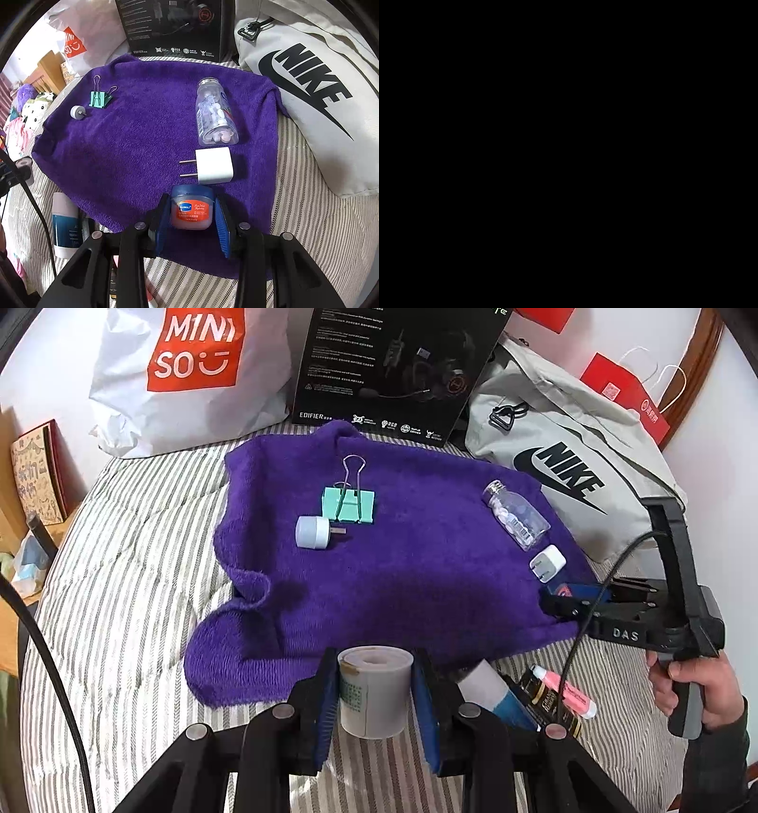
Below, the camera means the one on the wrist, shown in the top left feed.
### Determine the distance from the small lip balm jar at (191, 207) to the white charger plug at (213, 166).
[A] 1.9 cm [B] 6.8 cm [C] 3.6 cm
[C]

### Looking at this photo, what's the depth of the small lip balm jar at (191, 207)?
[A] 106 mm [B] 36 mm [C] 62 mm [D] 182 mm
[A]

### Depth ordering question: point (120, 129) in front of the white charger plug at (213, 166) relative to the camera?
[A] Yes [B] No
[B]

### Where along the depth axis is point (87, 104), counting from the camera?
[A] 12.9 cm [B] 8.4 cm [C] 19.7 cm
[C]

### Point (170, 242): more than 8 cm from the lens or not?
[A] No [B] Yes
[B]

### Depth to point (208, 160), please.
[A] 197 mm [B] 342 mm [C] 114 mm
[C]

